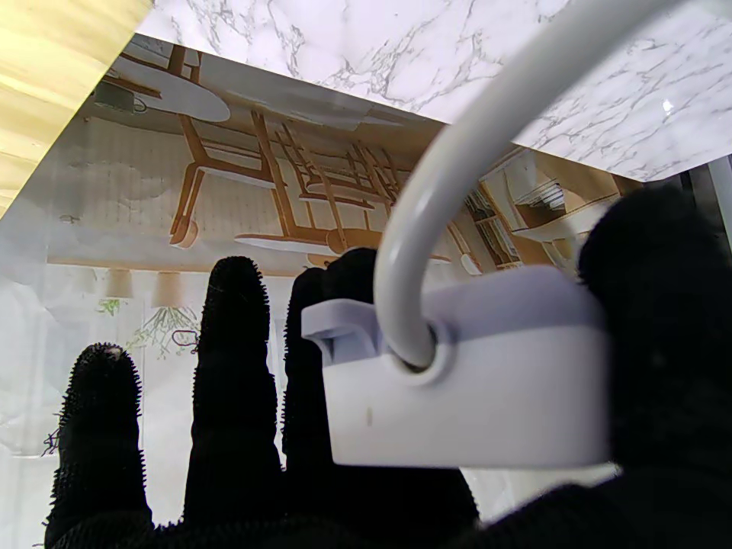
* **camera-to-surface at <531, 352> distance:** 2.4 inches.
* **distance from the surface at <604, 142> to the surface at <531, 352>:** 27.3 inches.
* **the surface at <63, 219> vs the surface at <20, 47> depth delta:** 13.6 inches.
